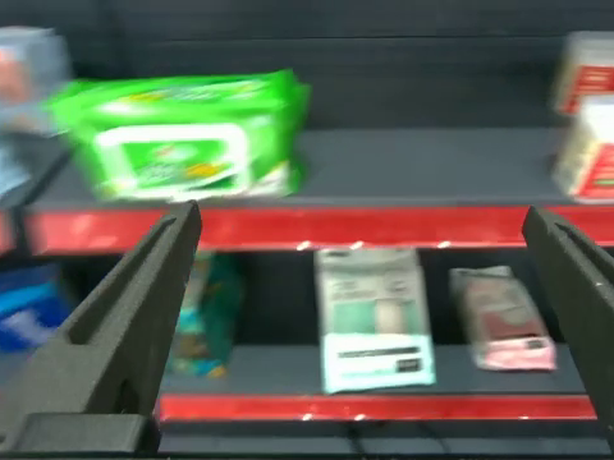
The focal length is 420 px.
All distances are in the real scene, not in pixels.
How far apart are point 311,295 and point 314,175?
1.318 feet

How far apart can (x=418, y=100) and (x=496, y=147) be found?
12.9 centimetres

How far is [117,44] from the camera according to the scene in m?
0.581

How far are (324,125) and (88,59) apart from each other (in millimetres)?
347

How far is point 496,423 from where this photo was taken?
922 millimetres

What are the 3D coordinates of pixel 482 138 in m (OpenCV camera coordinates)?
(0.200, -0.104, 0.468)

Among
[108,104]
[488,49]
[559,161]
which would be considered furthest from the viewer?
[488,49]

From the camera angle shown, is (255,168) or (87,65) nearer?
(255,168)

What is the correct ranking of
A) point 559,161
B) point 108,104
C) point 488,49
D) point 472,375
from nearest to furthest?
point 108,104 → point 559,161 → point 488,49 → point 472,375

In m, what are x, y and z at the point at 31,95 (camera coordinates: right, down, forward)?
(-0.289, -0.142, 0.465)

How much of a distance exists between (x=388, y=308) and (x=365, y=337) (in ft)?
0.193

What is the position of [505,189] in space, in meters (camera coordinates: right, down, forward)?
(0.192, -0.039, 0.396)

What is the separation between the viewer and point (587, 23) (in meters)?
0.542

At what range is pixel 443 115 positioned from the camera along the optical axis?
0.507 metres

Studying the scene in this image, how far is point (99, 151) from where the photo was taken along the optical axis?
1.180 ft

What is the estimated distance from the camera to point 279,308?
0.767m

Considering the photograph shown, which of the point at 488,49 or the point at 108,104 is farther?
the point at 488,49

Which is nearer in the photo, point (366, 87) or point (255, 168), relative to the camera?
point (255, 168)

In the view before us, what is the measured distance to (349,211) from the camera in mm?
391

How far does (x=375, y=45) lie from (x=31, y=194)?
43.8 cm

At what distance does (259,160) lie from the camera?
1.212ft

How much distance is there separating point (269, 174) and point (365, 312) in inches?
13.99

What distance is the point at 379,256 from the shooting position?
70.2 centimetres
